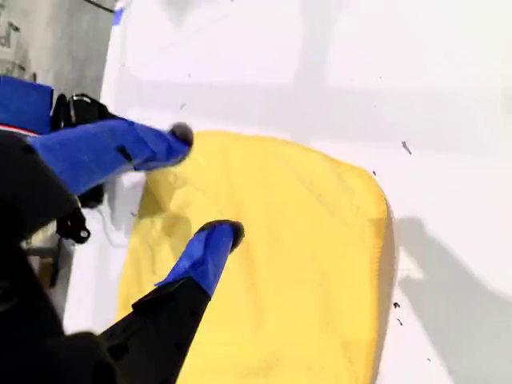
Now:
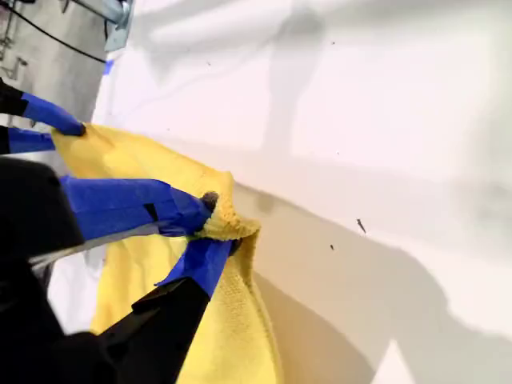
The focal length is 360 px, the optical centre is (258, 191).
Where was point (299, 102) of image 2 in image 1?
[335, 30]
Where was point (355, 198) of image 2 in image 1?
[400, 121]
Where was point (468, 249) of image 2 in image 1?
out of view
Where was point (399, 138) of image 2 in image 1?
[447, 56]
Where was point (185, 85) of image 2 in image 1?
[204, 26]
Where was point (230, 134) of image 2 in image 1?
[258, 72]
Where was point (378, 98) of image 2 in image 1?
[422, 16]
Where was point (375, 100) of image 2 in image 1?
[420, 19]
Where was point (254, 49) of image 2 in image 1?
out of view
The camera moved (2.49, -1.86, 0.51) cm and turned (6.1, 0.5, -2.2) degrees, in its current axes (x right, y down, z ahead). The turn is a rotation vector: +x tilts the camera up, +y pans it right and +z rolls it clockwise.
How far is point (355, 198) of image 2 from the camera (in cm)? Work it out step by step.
In image 1: (400, 121)
Lens distortion: small
With the camera's turn undone = (400, 121) rotated by (-6.1, -0.5, 2.2) degrees = (396, 166)
Parallax in x = 396 - 355 = 41 px
Pixels from centre = 396 - 258 = 138 px
Depth = (focal length · move right - pixels from centre · move ahead) / parallax = (360 · 2.49 - 138 · 0.51) / 41 = (896.4 - 70.38) / 41 = 826.02 / 41 = 20.1 cm
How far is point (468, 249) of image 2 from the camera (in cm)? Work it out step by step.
In image 1: out of view, so can't triangulate
Depth by eye ≈ 16.1 cm
